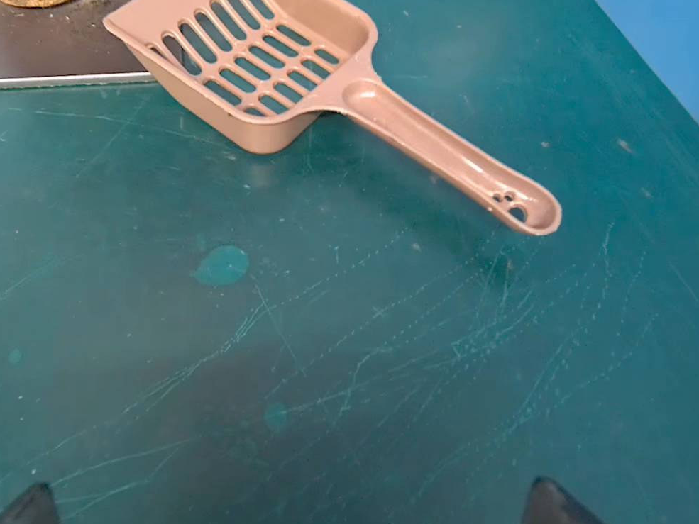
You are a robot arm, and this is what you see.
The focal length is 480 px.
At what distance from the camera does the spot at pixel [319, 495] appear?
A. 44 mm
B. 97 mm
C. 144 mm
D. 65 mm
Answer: C
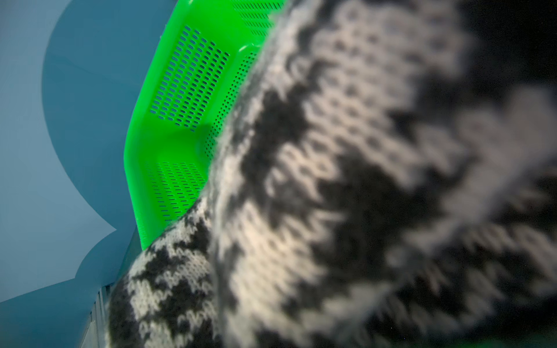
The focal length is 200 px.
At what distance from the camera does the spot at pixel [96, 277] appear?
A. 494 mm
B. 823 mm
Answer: A
